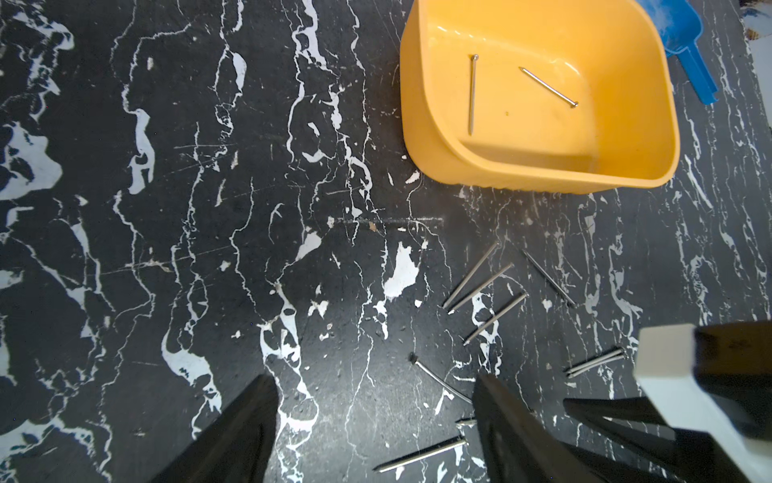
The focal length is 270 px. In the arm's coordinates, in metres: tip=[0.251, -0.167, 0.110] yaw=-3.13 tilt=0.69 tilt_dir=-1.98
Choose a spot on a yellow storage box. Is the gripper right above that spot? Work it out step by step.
Yellow storage box: pixel (438, 159)
Going straight down, the gripper lands at: (333, 336)
Error right in the picture ≈ 0.060 m
Error up in the picture ≈ 0.109 m
Picture right, in the arm's axes = (cos(yaw), sin(yaw)) = (cos(-3.13), sin(-3.13)) = (-1.000, -0.012)
Picture up, in the arm's axes = (-sin(yaw), cos(yaw)) = (0.012, -1.000)
Move = error right × picture right + error up × picture up = 0.060 × (-1.000, -0.012) + 0.109 × (0.012, -1.000) = (-0.059, -0.110) m
Goal = tip + move = (0.251, -0.167) + (-0.059, -0.110) = (0.192, -0.277) m
Length of the move = √((-0.059)² + (-0.110)²) = 0.125 m
Lined up (within 0.02 m)? 0.125 ≥ 0.02, so no
